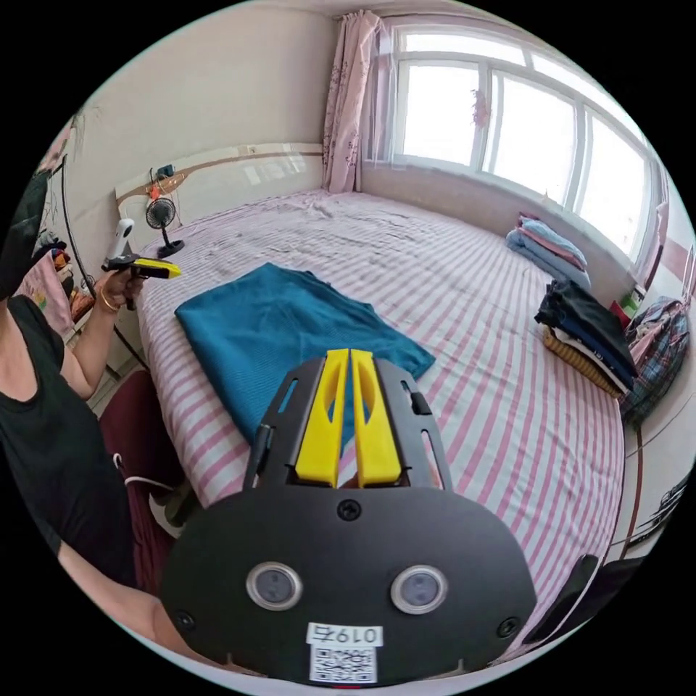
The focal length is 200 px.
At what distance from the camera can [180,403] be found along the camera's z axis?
0.964 feet

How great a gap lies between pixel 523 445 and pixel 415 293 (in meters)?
0.47

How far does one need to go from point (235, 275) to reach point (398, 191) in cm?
198.2

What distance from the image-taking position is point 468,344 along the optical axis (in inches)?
16.86

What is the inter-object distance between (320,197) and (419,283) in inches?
66.88

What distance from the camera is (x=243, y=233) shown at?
0.96 metres

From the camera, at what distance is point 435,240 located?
2.988 feet

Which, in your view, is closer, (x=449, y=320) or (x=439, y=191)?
(x=449, y=320)

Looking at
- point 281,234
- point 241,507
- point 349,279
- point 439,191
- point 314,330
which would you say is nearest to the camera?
point 241,507

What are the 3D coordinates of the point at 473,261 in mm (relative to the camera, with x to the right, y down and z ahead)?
(566, -425, 781)

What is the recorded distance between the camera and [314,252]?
2.478 feet

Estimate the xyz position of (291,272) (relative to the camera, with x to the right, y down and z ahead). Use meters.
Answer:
(-0.183, -0.253, 0.587)

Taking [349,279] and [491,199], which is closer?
[349,279]

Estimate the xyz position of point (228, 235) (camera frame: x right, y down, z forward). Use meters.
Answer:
(-0.713, -0.691, 0.945)

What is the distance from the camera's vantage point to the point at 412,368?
13.83 inches

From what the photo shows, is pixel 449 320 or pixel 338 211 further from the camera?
pixel 338 211

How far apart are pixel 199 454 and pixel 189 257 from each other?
1.04 m

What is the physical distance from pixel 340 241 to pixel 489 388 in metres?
0.82

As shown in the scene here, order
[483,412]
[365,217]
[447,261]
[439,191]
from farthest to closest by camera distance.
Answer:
[439,191]
[365,217]
[447,261]
[483,412]

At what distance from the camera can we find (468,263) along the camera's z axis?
0.76 meters

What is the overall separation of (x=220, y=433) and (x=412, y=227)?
1.30 m

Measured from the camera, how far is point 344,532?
1.56 inches

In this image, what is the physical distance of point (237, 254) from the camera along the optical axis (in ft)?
2.49
